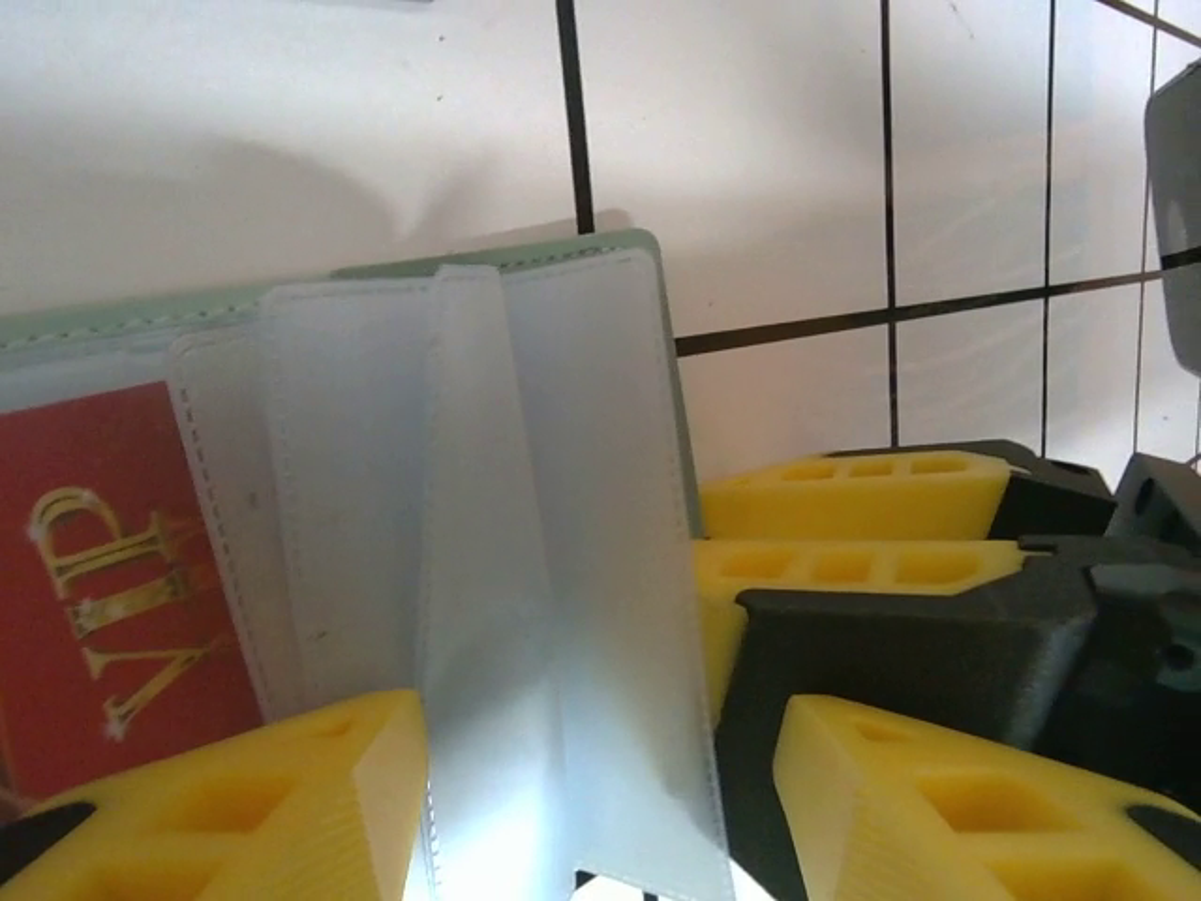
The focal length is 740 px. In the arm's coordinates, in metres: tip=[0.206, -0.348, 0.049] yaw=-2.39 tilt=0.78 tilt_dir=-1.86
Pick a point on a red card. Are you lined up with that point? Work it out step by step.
Red card: at (122, 667)
Going straight down, the gripper lands at: (545, 692)
Error right in the image ≈ -0.047 m
Error up in the image ≈ 0.010 m
Image right, in the arm's axes = (cos(yaw), sin(yaw)) = (cos(-2.39), sin(-2.39)) = (-0.731, -0.683)
Image up, in the arm's axes = (-sin(yaw), cos(yaw)) = (0.683, -0.731)
Move = error right · image right + error up · image up = -0.047 · (-0.731, -0.683) + 0.010 · (0.683, -0.731) = (0.041, 0.025) m
Goal = tip + move = (0.206, -0.348) + (0.041, 0.025) = (0.247, -0.323) m
Distance to move = √(0.041² + 0.025²) = 0.048 m
Lined up (within 0.02 m)? 0.048 ≥ 0.02, so no
